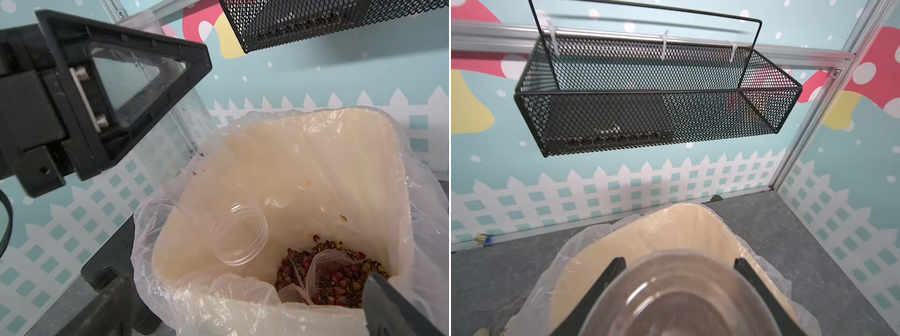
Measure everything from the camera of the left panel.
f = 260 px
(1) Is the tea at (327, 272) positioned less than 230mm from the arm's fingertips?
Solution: No
